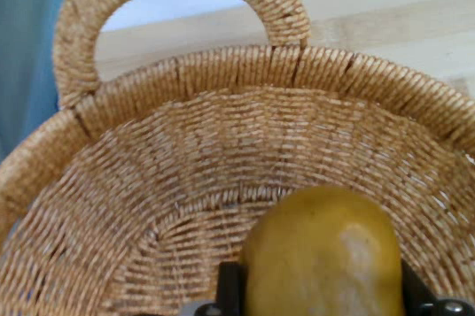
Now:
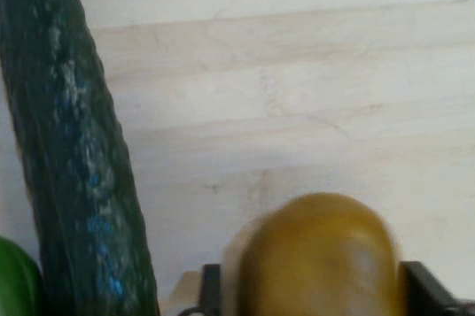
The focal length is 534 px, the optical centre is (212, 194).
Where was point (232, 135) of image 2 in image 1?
out of view
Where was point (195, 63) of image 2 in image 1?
out of view
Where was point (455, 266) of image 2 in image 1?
out of view
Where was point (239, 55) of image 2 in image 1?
out of view
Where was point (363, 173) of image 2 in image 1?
out of view
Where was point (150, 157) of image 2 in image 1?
out of view
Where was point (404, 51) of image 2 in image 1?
out of view
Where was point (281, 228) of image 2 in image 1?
moved
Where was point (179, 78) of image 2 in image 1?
out of view
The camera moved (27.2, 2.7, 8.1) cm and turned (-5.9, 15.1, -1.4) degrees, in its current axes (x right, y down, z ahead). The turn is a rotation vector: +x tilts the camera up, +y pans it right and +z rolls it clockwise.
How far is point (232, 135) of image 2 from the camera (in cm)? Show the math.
Match in image 1: out of view, so can't triangulate
Depth by eye ~ 23.8 cm
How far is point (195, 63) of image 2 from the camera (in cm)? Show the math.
Match in image 1: out of view, so can't triangulate
Depth by eye ~ 24.2 cm
